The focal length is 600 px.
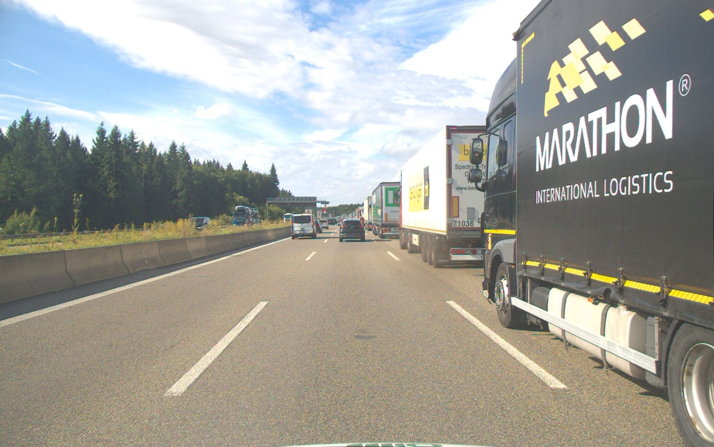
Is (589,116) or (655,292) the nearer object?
(655,292)

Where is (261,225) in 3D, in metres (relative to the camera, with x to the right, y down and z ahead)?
(-8.08, 0.40, 47.95)

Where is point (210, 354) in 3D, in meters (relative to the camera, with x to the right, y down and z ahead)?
(-1.74, 1.46, 6.87)

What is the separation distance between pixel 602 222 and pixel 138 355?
509cm

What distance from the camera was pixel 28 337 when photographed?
7.82m

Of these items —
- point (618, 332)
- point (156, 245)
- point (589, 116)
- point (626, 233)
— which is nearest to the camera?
point (626, 233)

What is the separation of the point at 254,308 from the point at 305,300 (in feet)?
4.16

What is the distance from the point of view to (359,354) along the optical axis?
6.93 metres

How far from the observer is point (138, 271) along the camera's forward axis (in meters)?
18.0

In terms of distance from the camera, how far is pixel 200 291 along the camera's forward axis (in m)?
12.8

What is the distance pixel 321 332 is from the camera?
8.20m

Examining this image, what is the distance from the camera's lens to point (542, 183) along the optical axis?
23.0 ft

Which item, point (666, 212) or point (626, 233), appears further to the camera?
point (626, 233)

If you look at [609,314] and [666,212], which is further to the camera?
[609,314]

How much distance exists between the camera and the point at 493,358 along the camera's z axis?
6786 mm

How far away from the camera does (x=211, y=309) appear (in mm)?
10259

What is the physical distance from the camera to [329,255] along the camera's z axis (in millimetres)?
25592

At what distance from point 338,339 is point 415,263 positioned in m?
13.2

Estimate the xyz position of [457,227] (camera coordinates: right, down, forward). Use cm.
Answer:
(260, 19, 1652)

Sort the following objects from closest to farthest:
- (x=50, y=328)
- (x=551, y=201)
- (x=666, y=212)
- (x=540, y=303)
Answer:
(x=666, y=212)
(x=551, y=201)
(x=540, y=303)
(x=50, y=328)

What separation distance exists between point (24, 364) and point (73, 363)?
488mm

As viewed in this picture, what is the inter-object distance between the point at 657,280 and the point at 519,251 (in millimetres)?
3443

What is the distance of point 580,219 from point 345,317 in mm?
4483
